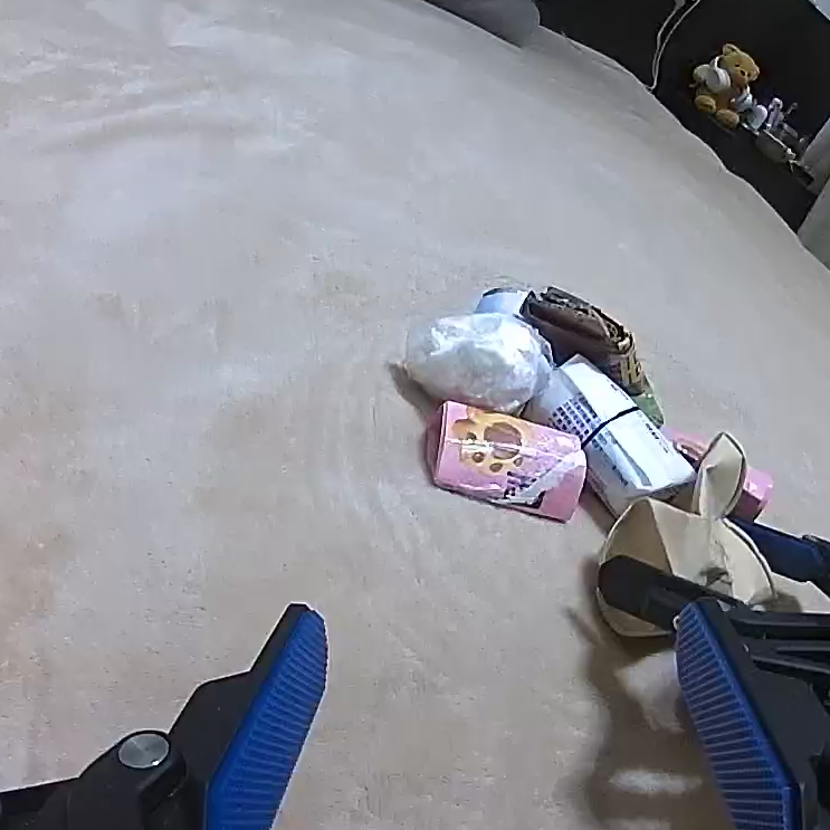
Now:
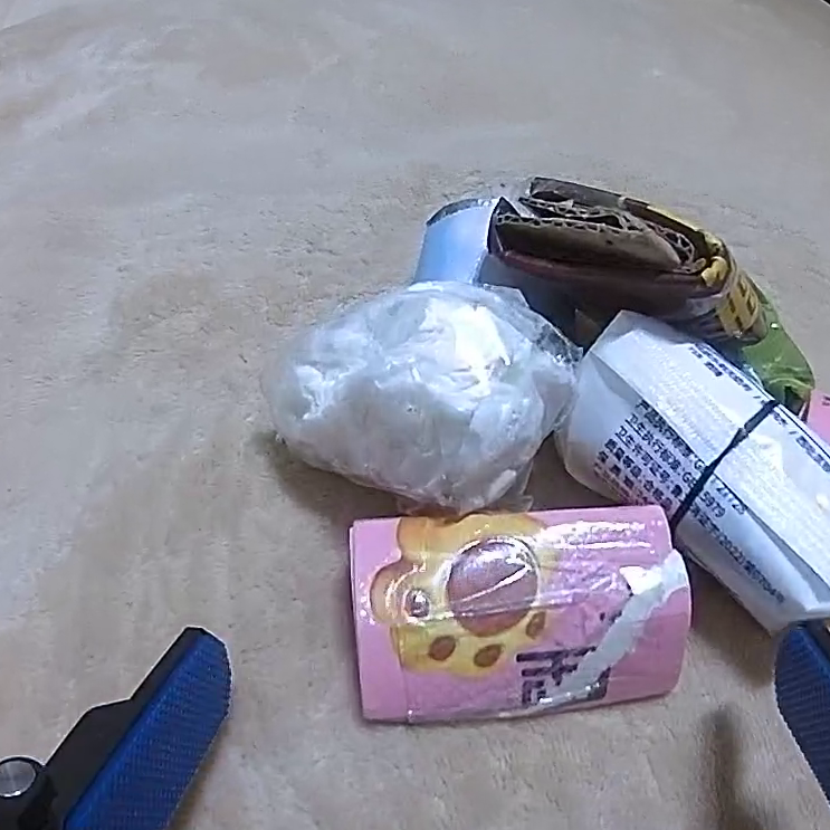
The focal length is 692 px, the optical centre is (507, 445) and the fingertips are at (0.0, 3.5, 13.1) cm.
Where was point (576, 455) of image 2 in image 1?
[542, 411]
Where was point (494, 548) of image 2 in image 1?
[506, 427]
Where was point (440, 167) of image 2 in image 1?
[487, 267]
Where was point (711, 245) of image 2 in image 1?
[625, 332]
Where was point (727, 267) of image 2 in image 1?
[630, 344]
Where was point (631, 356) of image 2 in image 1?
[577, 373]
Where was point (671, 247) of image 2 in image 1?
[608, 329]
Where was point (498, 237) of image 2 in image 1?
[526, 306]
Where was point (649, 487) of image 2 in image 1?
[574, 428]
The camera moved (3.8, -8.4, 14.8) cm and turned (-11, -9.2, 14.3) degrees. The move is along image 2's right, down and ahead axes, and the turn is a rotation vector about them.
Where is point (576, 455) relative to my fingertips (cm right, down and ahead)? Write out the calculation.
Match in image 1: (542, 411)
Lens distortion: small
Corrected for the turn = (542, 411) rotated by (11, 9.2, -14.3) degrees = (630, 251)
Shift in y = 251 - 455 = -204 px
Pixels from centre = 251 - 445 = -194 px
Depth = (focal length * move down - pixels from centre * move ahead) / shift = (692 * (-8.4) - (-194) * 14.8) / (-204) = (-5812.8 - (-2871.2)) / (-204) = -2941.6 / (-204) = 14.4 cm
Right of the camera = (x - centre x) * depth / focal length = (576 - 507) * 14.4 / 692 = 1.4 cm
Down from the camera = (y - centre y) * depth / focal length = (455 - 445) * 14.4 / 692 = 0.2 cm
From the fingertips = (right, down, depth) - fingertips = (1.4, 0.2, 14.4) - (0.0, 3.5, 13.1) = (1.4, -3.3, 1.3) cm
Would closing now pinch that exact spot? no
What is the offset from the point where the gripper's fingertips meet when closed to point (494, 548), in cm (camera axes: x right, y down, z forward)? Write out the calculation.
Match in image 1: (506, 427)
Lens distortion: small
Corrected for the turn = (506, 427) rotated by (11, 9.2, -14.3) degrees = (597, 278)
Shift in y = 278 - 548 = -270 px
Pixels from centre = 278 - 445 = -167 px
Depth = (focal length * move down - pixels from centre * move ahead) / shift = (692 * (-8.4) - (-167) * 14.8) / (-270) = (-5812.8 - (-2471.6)) / (-270) = -3341.2 / (-270) = 12.4 cm
Right of the camera = (x - centre x) * depth / focal length = (494 - 507) * 12.4 / 692 = -0.2 cm
Down from the camera = (y - centre y) * depth / focal length = (548 - 445) * 12.4 / 692 = 1.8 cm
From the fingertips = (right, down, depth) - fingertips = (-0.2, 1.8, 12.4) - (0.0, 3.5, 13.1) = (-0.2, -1.7, -0.7) cm
Would closing now pinch that exact spot? maybe
